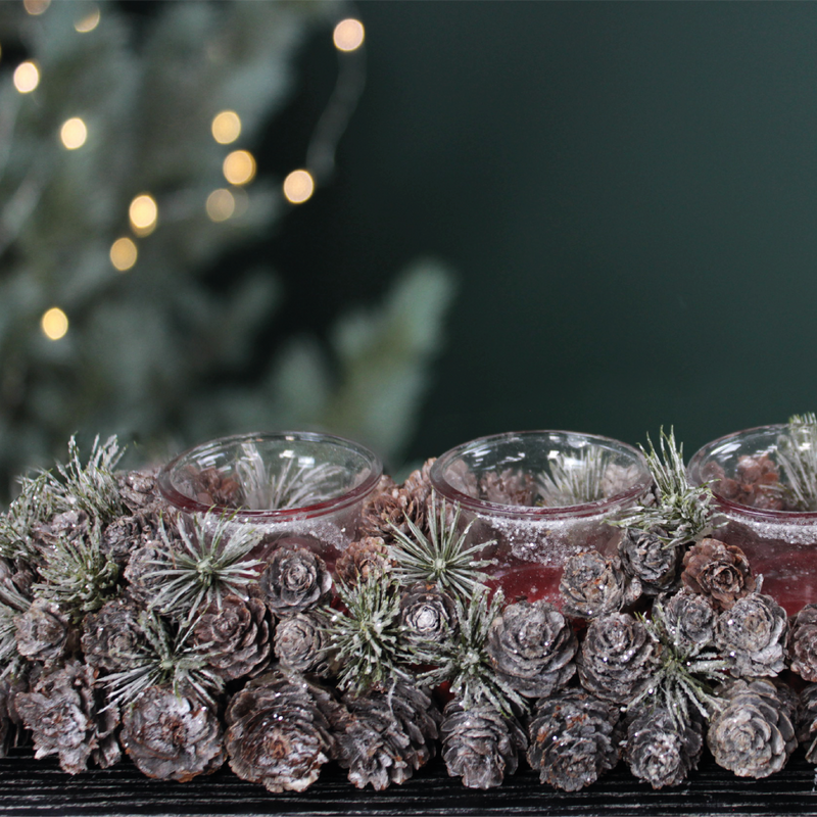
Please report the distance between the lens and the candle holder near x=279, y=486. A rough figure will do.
approximately 46 centimetres
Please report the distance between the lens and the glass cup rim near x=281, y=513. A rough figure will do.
approximately 41 centimetres
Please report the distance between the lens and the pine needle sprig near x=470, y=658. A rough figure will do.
approximately 39 centimetres
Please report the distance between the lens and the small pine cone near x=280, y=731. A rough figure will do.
approximately 39 centimetres
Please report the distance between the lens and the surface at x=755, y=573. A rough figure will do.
approximately 40 centimetres
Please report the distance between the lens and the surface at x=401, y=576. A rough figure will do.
approximately 40 centimetres
